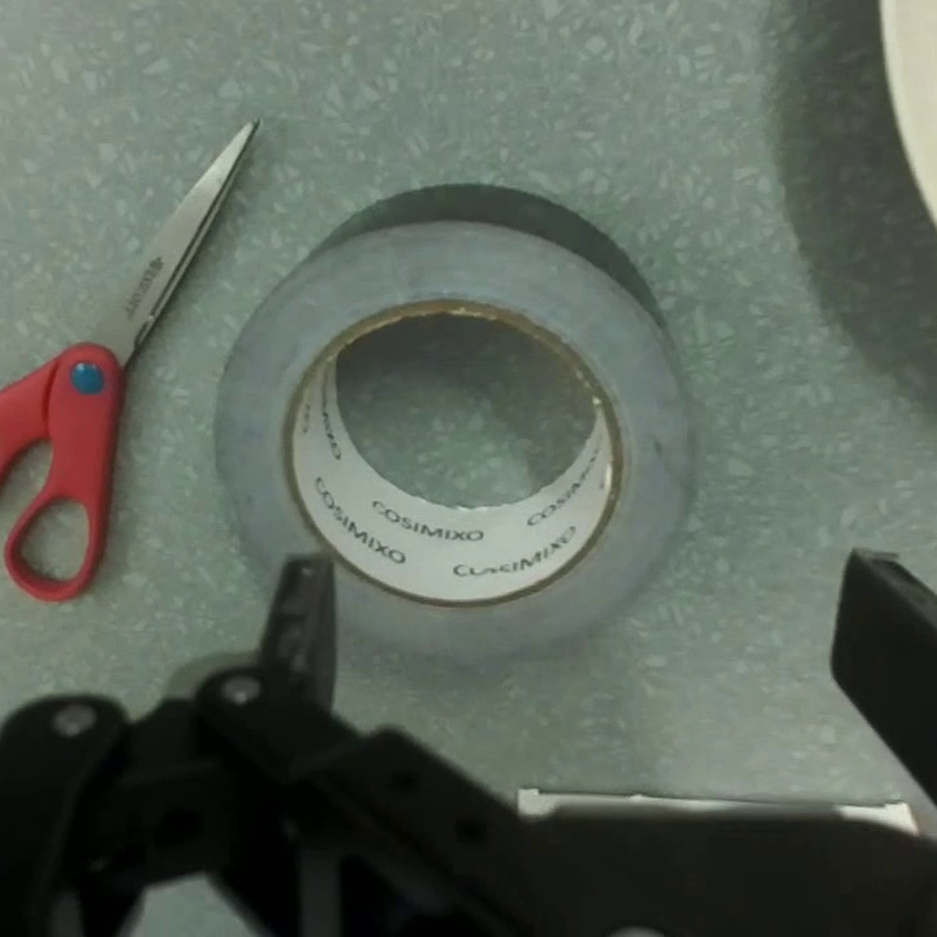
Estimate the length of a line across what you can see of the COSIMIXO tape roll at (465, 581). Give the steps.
Real span ~ 11.2 cm
Opposite edges: (230, 496), (670, 356)
Apparent span = sqrt((670 - 230)**2 + (496 - 356)**2) = 462 px
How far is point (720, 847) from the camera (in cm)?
9.2
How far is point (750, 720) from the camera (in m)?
0.308
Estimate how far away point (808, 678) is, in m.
0.299
